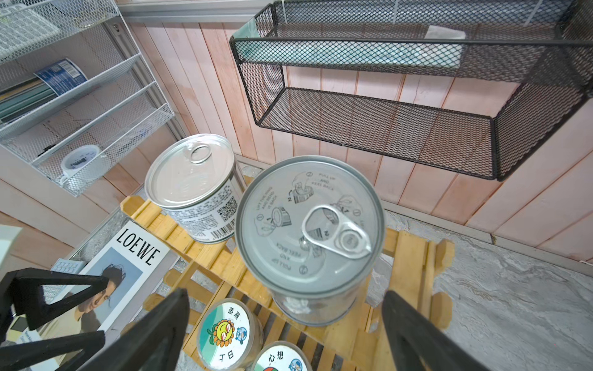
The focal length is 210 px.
How far into the scene is the purple-labelled tin at (309, 225), counting from the camera?
(A) 0.21 m
(B) 0.41 m
(C) 0.11 m
(D) 0.06 m
C
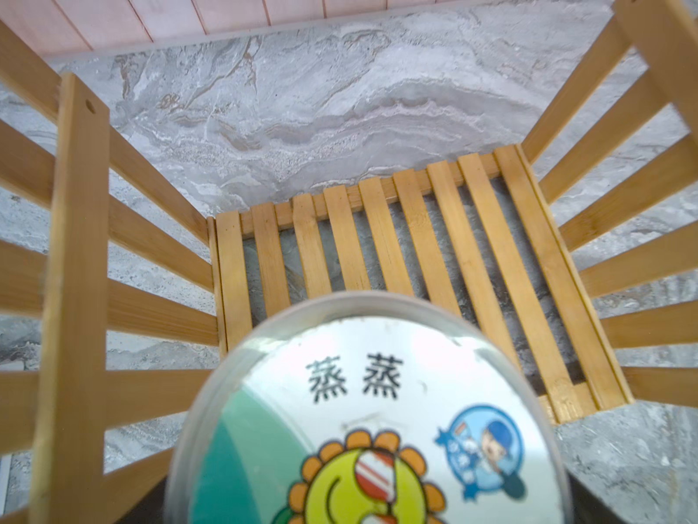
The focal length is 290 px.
How far into the scene is the jar at (371, 408), counting from the camera?
(A) 0.06 m
(B) 0.26 m
(C) 0.12 m
(D) 0.53 m
A
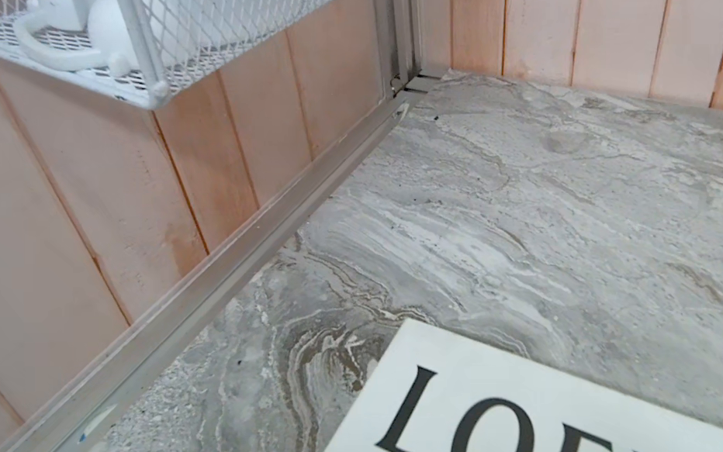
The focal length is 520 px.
How far into the scene is the book at (589, 446), counting from the camera?
(A) 0.08 m
(B) 0.16 m
B
